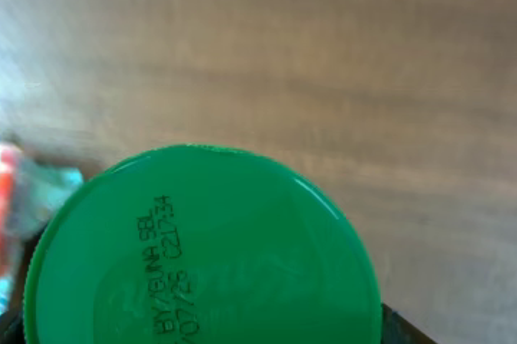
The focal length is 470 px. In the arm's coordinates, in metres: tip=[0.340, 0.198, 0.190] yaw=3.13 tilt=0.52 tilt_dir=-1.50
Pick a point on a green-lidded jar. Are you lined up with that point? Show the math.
Green-lidded jar: pixel (203, 300)
Where the gripper would land: (202, 325)
Offset right in the picture ≈ 0.001 m
Offset up in the picture ≈ 0.008 m
Picture right, in the arm's axes = (cos(yaw), sin(yaw)) = (cos(3.13), sin(3.13)) = (-1.000, 0.012)
Picture up, in the arm's axes = (-sin(yaw), cos(yaw)) = (-0.012, -1.000)
Move = offset right × picture right + offset up × picture up = 0.001 × (-1.000, 0.012) + 0.008 × (-0.012, -1.000) = (-0.001, -0.008) m
Target = tip + move = (0.340, 0.198) + (-0.001, -0.008) = (0.339, 0.190) m
Length of the move = √((-0.001)² + (-0.008)²) = 0.008 m
Lined up (within 0.02 m)? 0.008 < 0.02, so yes
